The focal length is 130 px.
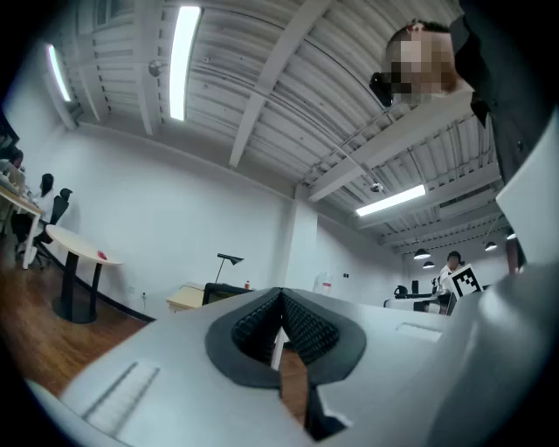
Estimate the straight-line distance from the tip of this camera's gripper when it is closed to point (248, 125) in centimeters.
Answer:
190.4

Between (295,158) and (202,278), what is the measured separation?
2450 mm

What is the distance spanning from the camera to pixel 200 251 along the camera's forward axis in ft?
5.63

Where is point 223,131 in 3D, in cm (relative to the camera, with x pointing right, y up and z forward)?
(-93.4, 153.7, 183.9)

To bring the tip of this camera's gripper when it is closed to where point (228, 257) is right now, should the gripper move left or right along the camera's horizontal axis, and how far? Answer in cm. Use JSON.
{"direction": "left", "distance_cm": 59.4}

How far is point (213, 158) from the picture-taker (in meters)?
2.03

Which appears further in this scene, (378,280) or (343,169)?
(378,280)

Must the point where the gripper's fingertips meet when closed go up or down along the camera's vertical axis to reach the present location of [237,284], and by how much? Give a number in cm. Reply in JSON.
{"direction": "down", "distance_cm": 88.5}

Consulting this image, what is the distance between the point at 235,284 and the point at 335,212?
2832 mm

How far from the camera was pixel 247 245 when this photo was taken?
2073mm

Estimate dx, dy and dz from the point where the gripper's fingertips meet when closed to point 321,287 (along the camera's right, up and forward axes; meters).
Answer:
(0.814, -1.193, 2.178)

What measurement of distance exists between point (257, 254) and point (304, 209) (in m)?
1.23

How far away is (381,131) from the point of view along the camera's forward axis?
1360mm

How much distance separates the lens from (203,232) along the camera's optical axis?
1793 millimetres

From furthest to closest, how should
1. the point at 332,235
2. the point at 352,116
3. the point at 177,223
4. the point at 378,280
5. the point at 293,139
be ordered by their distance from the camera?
the point at 378,280, the point at 332,235, the point at 293,139, the point at 177,223, the point at 352,116

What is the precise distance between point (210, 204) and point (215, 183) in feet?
1.29

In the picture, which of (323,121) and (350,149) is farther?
(350,149)

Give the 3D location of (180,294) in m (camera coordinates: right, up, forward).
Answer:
(-0.839, -0.615, 0.877)

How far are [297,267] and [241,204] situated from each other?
142.6 centimetres

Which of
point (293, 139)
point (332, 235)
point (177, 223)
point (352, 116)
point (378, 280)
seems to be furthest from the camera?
point (378, 280)

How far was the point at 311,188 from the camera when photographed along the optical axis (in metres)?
2.67

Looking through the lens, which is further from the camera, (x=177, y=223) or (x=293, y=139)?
(x=293, y=139)

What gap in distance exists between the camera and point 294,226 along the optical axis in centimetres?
230.6

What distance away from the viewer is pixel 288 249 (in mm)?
2199

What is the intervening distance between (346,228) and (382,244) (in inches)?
91.64

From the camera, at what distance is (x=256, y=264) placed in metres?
2.06

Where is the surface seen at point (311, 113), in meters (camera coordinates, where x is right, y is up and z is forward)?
(0.435, 1.473, 1.425)
